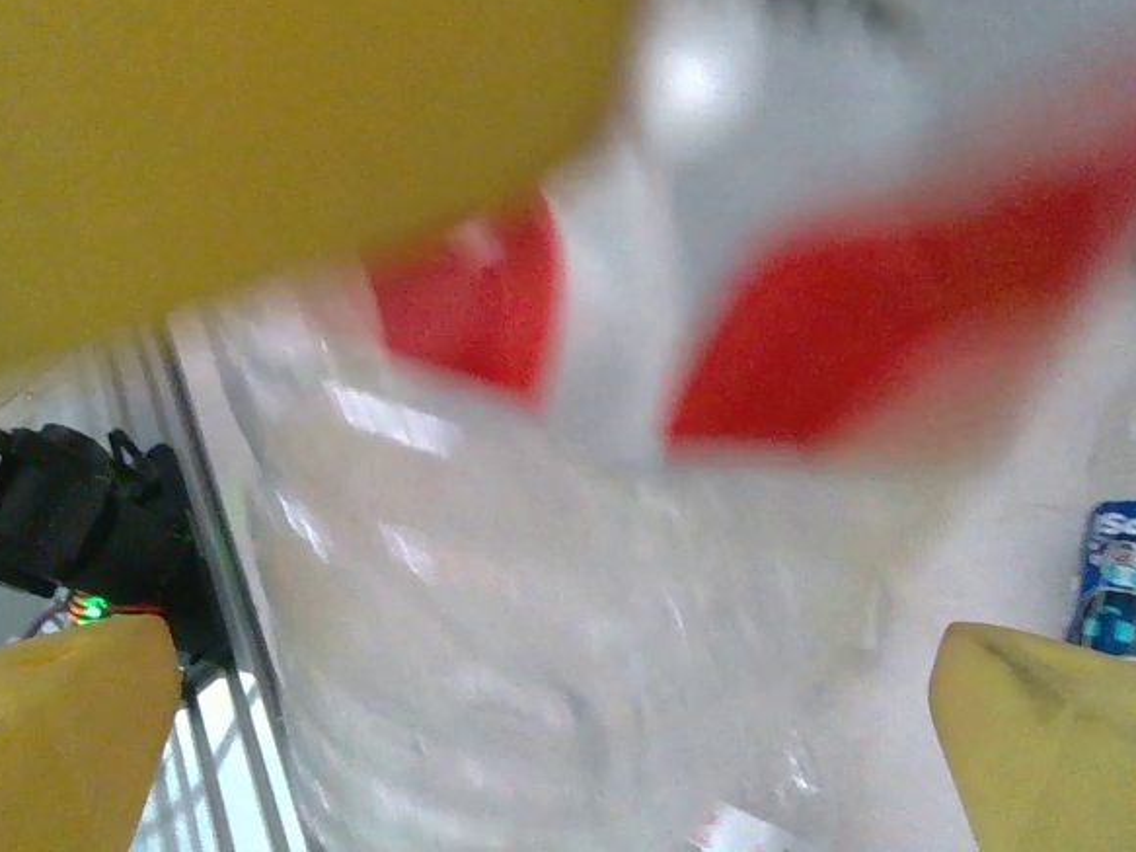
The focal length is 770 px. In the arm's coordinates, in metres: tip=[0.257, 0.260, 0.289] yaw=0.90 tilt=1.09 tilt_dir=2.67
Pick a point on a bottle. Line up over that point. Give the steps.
Bottle: pixel (1121, 619)
Going straight down, the gripper lands at: (796, 823)
Gap right in the picture: about 0.122 m
Gap up in the picture: about 0.054 m
Picture right, in the arm's axes = (cos(yaw), sin(yaw)) = (cos(0.90), sin(0.90)) = (0.622, 0.783)
Picture up, in the arm's axes = (-sin(yaw), cos(yaw)) = (-0.783, 0.622)
Move = gap right * picture right + gap up * picture up = 0.122 * (0.622, 0.783) + 0.054 * (-0.783, 0.622) = (0.034, 0.129) m
New position = tip + move = (0.257, 0.260) + (0.034, 0.129) = (0.291, 0.389) m
Length of the move = sqrt(0.034^2 + 0.129^2) = 0.133 m
Lined up to begin with (within 0.02 m)? 0.133 >= 0.02, so no
